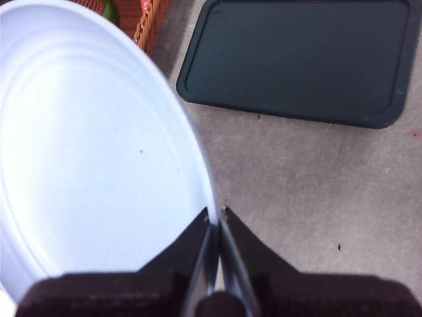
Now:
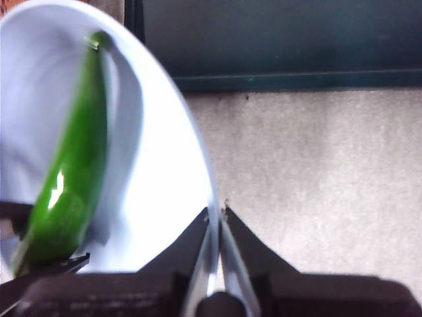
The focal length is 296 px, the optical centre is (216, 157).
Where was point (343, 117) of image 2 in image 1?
[316, 136]
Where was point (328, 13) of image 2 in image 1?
[316, 79]
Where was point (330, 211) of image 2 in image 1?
[300, 192]
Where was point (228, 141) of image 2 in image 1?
[240, 142]
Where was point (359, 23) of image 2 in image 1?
[332, 87]
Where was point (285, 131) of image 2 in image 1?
[279, 140]
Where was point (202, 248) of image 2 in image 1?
on the gripper
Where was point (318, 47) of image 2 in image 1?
[307, 95]
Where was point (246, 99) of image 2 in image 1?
[257, 117]
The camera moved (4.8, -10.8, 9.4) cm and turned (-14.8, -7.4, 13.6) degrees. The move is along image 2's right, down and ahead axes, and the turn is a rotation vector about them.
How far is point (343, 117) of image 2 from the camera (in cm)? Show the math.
Match in image 1: (316, 136)
Lens distortion: small
Corrected for the turn = (316, 136) rotated by (14.8, 7.4, -13.6) degrees = (350, 22)
Shift in y = 22 - 117 = -95 px
Pixels from centre = 22 - 157 = -135 px
Depth = (focal length * move down - pixels from centre * move ahead) / shift = (296 * (-10.8) - (-135) * 9.4) / (-95) = (-3196.8 - (-1269)) / (-95) = -1927.8 / (-95) = 20.3 cm
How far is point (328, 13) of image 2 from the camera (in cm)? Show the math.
Match in image 1: (316, 79)
Lens distortion: small
Corrected for the turn = (316, 79) rotated by (14.8, 7.4, -13.6) degrees = (341, -49)
Shift in y = -49 - 13 = -62 px
Pixels from centre = -49 - 157 = -206 px
Depth = (focal length * move down - pixels from centre * move ahead) / shift = (296 * (-10.8) - (-206) * 9.4) / (-62) = (-3196.8 - (-1936.4)) / (-62) = -1260.4 / (-62) = 20.3 cm
